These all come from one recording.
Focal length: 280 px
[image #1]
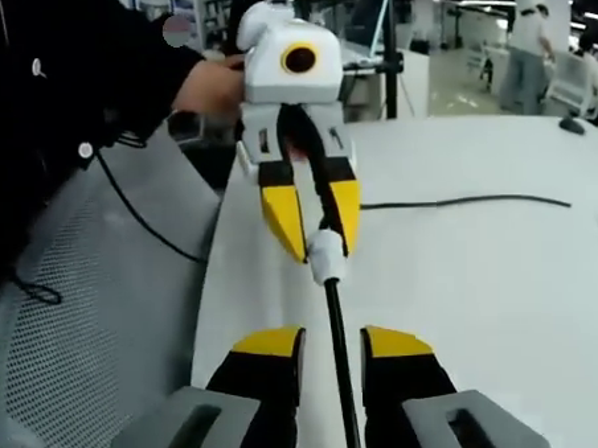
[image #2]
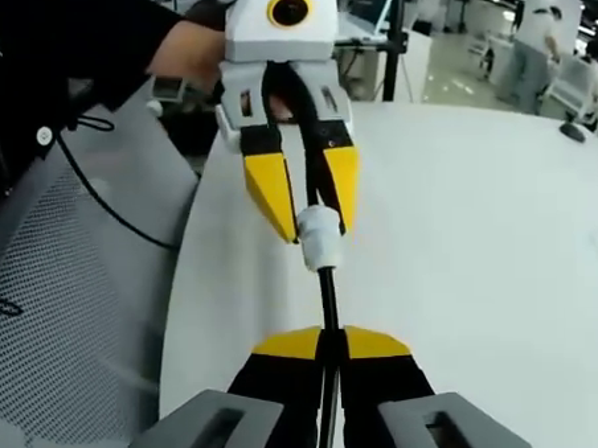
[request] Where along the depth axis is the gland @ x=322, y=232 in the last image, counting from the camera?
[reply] 5.0in from the camera.
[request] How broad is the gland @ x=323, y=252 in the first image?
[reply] Something like 0.9in.
